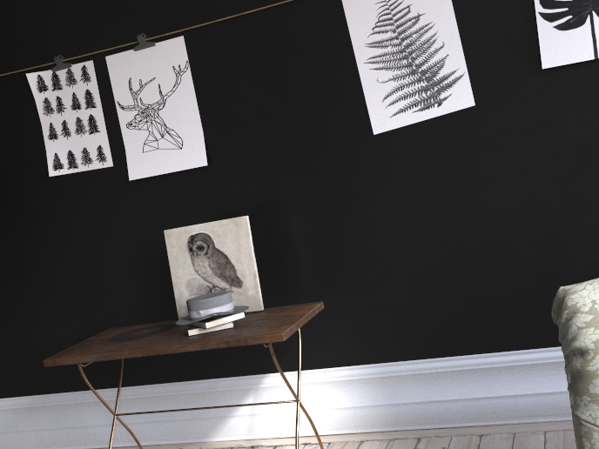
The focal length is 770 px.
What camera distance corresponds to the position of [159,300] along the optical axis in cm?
405

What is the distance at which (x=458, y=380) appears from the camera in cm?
359

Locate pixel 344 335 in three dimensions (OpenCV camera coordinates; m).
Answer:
(0.22, 0.54, 3.75)

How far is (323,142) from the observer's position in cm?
365

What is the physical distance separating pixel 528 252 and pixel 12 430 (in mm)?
3076

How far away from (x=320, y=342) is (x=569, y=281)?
1.19m

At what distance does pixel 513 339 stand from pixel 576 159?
84 cm

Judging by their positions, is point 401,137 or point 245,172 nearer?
point 401,137

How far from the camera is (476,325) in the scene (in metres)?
3.55

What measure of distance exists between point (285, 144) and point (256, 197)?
11.7 inches

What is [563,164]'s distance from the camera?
3341mm

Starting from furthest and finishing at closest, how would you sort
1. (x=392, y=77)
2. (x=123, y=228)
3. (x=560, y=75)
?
(x=123, y=228)
(x=392, y=77)
(x=560, y=75)

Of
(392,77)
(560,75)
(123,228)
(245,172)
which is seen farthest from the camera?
(123,228)

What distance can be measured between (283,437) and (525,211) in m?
1.62

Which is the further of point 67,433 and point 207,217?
point 67,433

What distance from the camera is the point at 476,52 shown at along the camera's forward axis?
3.39 meters

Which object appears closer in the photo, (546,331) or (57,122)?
(546,331)

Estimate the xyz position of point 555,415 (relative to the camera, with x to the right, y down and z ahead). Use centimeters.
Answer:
(113, 85, 345)

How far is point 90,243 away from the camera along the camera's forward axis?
13.6ft

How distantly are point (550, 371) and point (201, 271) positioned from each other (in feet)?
5.37

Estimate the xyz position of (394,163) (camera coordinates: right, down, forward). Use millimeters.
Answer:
(435, -280, 3563)

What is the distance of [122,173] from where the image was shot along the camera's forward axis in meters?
4.01

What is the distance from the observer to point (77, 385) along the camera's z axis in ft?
14.1
